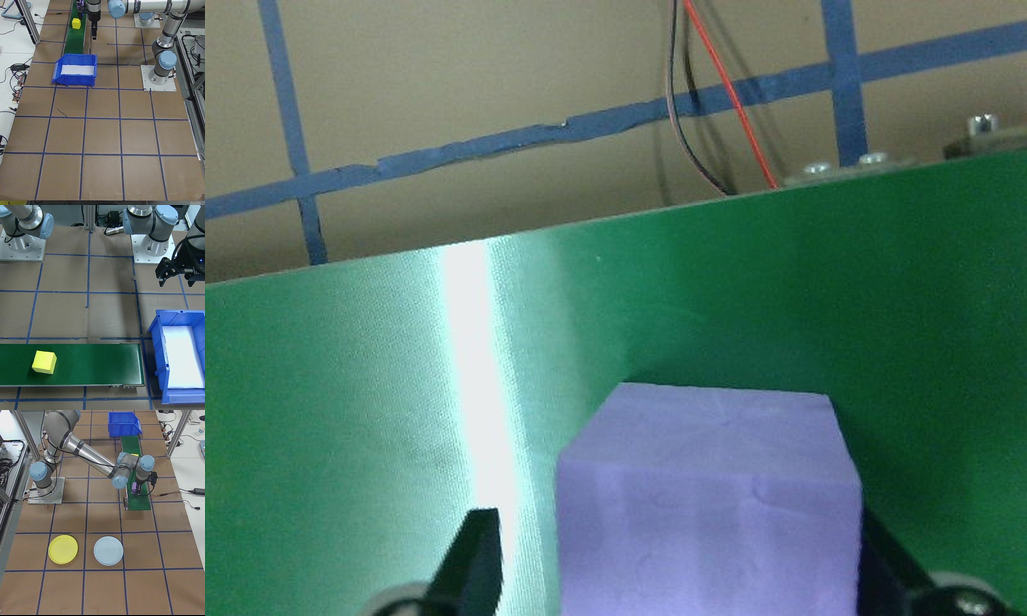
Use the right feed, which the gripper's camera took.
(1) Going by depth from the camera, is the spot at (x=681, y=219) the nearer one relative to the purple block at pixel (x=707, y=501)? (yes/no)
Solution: no
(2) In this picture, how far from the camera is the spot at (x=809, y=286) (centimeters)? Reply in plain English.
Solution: The z-distance from the camera to the spot at (x=809, y=286) is 16 cm.
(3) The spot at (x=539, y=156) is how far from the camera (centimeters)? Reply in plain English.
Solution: The z-distance from the camera to the spot at (x=539, y=156) is 25 cm.
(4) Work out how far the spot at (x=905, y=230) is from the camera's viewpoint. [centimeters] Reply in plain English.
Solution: From the lens, the spot at (x=905, y=230) is about 15 cm away.
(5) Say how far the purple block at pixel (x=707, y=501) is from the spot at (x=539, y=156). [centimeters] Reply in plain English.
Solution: distance from the purple block at pixel (x=707, y=501) to the spot at (x=539, y=156) is roughly 17 cm
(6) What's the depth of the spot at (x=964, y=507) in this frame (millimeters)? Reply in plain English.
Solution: The spot at (x=964, y=507) has a depth from the camera of 158 mm.
